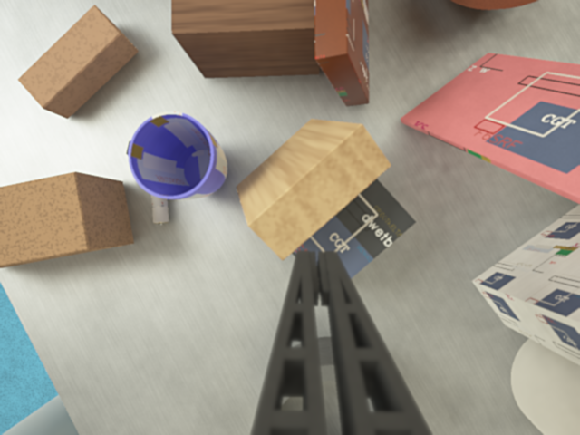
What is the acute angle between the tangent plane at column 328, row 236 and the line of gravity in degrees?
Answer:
90
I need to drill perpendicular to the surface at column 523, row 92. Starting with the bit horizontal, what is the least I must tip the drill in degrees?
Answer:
38
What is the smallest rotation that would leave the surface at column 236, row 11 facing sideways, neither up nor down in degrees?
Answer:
90
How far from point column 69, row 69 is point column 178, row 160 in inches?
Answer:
3.6
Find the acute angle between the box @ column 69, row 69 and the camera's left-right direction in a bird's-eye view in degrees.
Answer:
42
